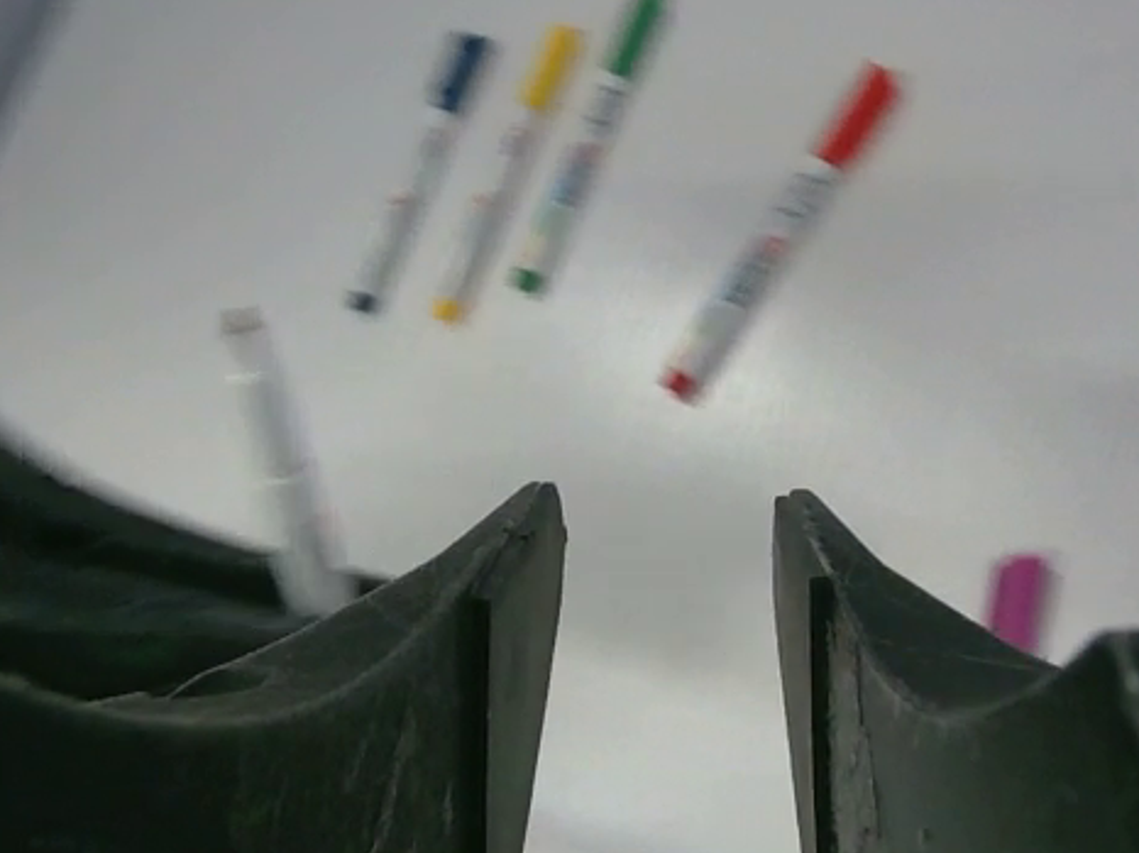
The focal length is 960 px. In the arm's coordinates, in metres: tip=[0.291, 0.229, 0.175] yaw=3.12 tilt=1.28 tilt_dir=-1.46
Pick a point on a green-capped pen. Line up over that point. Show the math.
Green-capped pen: at (646, 13)
Where the gripper would land: (918, 630)
Gap right in the image ~ -0.096 m
Gap up in the image ~ 0.265 m
Image right, in the arm's axes = (cos(yaw), sin(yaw)) = (cos(3.12), sin(3.12)) = (-1.000, 0.022)
Image up, in the arm's axes = (-sin(yaw), cos(yaw)) = (-0.022, -1.000)
Move = gap right * image right + gap up * image up = -0.096 * (-1.000, 0.022) + 0.265 * (-0.022, -1.000) = (0.090, -0.267) m
Target = tip + move = (0.291, 0.229) + (0.090, -0.267) = (0.381, -0.038) m
Length of the move = sqrt(0.090**2 + (-0.267)**2) = 0.282 m
Lined up before moving (within 0.02 m)? 0.282 >= 0.02, so no
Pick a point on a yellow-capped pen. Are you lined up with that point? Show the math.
Yellow-capped pen: at (548, 79)
Where the gripper would land: (918, 630)
Gap right in the image ~ -0.143 m
Gap up in the image ~ 0.243 m
Image right, in the arm's axes = (cos(yaw), sin(yaw)) = (cos(3.12), sin(3.12)) = (-1.000, 0.022)
Image up, in the arm's axes = (-sin(yaw), cos(yaw)) = (-0.022, -1.000)
Move = gap right * image right + gap up * image up = -0.143 * (-1.000, 0.022) + 0.243 * (-0.022, -1.000) = (0.138, -0.246) m
Target = tip + move = (0.291, 0.229) + (0.138, -0.246) = (0.429, -0.017) m
Length of the move = sqrt(0.138**2 + (-0.246)**2) = 0.282 m
Lined up (within 0.02 m)? 0.282 >= 0.02, so no
